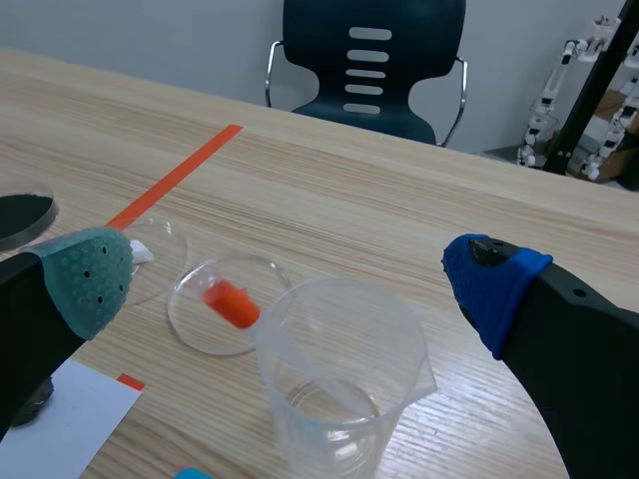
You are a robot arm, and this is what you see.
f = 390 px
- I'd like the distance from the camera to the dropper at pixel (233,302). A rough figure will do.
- The camera depth at the dropper at pixel (233,302) is 6 inches.
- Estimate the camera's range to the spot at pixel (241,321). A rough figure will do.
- From where the picture was taken, the spot at pixel (241,321) is about 6 inches away.
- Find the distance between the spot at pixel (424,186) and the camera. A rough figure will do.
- The distance from the camera to the spot at pixel (424,186) comes out to 17 inches.
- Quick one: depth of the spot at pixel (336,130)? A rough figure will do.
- The spot at pixel (336,130) sits 20 inches from the camera.
